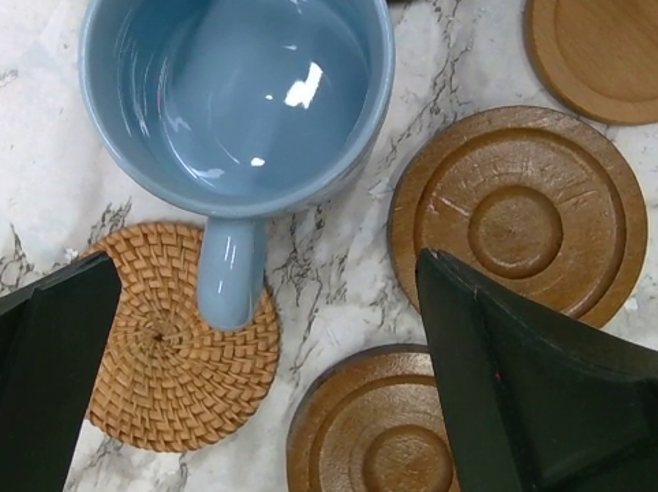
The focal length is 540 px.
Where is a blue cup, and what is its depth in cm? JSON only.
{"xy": [273, 6], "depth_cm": 19.1}
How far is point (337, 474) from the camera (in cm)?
24.0
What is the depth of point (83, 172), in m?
0.249
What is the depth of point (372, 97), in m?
0.152
